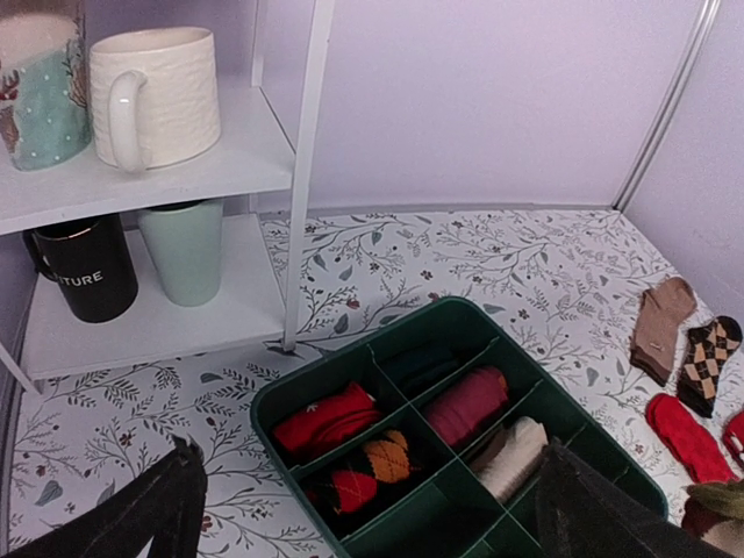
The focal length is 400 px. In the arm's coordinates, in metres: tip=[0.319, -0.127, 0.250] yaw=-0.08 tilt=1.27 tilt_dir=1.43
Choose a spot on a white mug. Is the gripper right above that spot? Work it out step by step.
White mug: pixel (154, 78)
Spot straight below the gripper: below the image
Gap right in the image ≈ -0.141 m
Gap up in the image ≈ 0.197 m
Image right, in the arm's axes = (cos(yaw), sin(yaw)) = (cos(-0.08), sin(-0.08)) = (0.997, -0.080)
Image up, in the arm's axes = (-sin(yaw), cos(yaw)) = (0.080, 0.997)
Move = gap right × image right + gap up × image up = -0.141 × (0.997, -0.080) + 0.197 × (0.080, 0.997) = (-0.125, 0.208) m
Target = tip + move = (0.319, -0.127) + (-0.125, 0.208) = (0.194, 0.081) m
Distance to move = √((-0.125)² + 0.208²) = 0.243 m
Lined up (within 0.02 m)? 0.243 ≥ 0.02, so no
